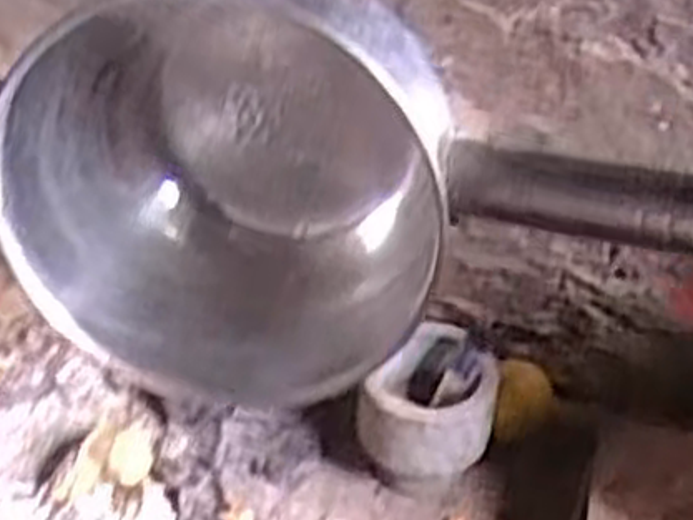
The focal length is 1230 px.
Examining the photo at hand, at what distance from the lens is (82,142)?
458 mm

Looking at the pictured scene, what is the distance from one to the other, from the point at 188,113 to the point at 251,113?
2.5 centimetres

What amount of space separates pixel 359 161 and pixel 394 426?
0.505m

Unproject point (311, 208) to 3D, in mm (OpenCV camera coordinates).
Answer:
(-13, -20, 474)

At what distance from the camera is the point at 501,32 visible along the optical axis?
2.844 feet

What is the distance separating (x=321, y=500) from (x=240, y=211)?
1.875 feet

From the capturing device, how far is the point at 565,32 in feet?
2.787

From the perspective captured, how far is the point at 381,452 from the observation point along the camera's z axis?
965 millimetres

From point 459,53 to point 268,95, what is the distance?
455mm

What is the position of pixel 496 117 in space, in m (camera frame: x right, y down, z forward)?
(0.112, -0.107, 0.913)

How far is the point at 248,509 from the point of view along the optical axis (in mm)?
1002

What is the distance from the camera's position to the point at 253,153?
18.58 inches

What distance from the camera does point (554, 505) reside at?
98.5 centimetres

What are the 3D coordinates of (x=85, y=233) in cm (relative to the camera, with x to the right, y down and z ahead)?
(-9.1, -1.0, 45.0)

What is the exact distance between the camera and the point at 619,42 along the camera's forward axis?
33.14 inches

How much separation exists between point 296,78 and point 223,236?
0.065m

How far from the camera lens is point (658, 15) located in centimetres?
81.9
